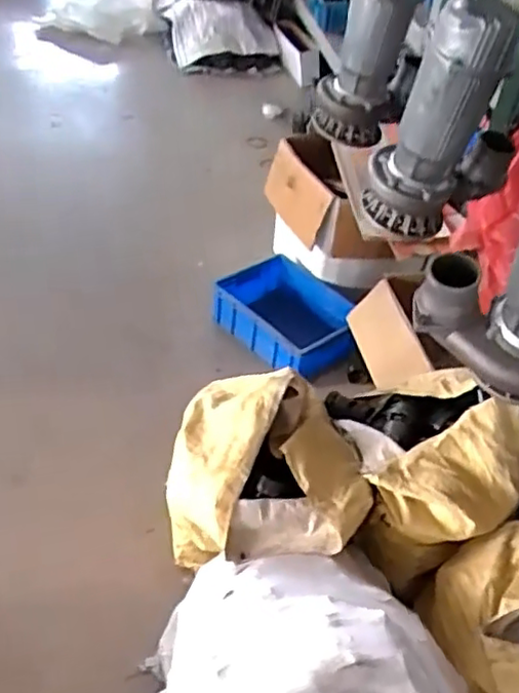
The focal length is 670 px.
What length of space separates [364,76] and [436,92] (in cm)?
43.1

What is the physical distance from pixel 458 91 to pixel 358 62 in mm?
461

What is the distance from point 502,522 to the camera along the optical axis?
1215 millimetres

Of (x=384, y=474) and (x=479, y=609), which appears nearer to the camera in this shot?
(x=479, y=609)

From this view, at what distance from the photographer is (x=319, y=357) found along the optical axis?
75.50 inches

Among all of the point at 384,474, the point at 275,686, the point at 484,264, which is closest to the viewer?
the point at 275,686

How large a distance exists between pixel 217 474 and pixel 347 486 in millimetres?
230

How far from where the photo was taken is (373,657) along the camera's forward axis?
0.815m

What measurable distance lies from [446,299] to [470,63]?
36.4 centimetres

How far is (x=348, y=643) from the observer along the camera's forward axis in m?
0.832

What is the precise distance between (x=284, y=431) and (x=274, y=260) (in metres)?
1.080

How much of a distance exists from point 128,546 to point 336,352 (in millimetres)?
795

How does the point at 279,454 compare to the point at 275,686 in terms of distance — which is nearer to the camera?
the point at 275,686

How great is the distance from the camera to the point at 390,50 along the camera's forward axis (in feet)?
4.738

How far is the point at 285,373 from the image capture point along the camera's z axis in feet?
3.921

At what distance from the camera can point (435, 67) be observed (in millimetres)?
1031

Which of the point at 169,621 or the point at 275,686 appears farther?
the point at 169,621

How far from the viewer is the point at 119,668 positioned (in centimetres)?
129.8

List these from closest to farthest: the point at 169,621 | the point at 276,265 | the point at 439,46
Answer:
1. the point at 439,46
2. the point at 169,621
3. the point at 276,265

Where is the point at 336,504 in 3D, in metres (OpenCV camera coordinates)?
(0.132, 0.270, 1.125)

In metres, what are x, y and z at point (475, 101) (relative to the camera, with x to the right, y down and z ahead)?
(0.340, -0.385, 1.053)

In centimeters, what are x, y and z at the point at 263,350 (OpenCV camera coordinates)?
(1.1, 1.3, 202.8)

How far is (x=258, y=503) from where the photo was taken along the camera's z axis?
116.3 cm
